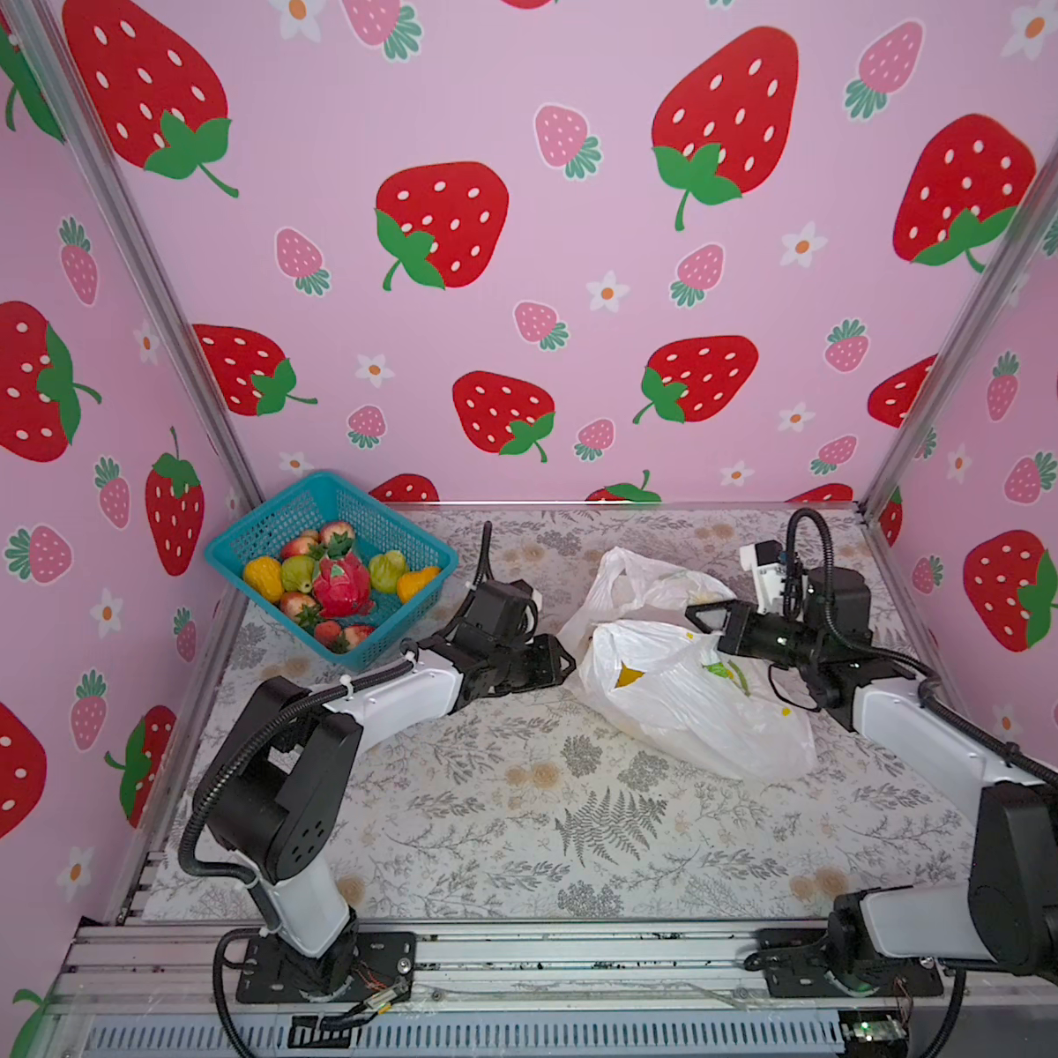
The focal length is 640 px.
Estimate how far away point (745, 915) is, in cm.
79.4
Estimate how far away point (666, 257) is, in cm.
92.1
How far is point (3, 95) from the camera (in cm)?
68.1
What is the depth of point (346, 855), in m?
0.841
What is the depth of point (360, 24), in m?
0.723
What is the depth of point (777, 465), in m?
1.208
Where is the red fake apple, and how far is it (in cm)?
(297, 547), 111.0 cm
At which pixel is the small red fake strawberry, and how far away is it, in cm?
(303, 607), 102.4 cm
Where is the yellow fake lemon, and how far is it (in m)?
(264, 573), 1.067 m
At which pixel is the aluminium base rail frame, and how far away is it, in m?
(711, 989), 0.745 m
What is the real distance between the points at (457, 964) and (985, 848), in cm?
58.5
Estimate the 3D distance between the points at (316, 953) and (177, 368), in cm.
84.8
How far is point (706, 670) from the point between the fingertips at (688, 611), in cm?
9.4
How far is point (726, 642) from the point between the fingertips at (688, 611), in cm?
9.7
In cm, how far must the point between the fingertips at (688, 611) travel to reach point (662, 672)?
12.4
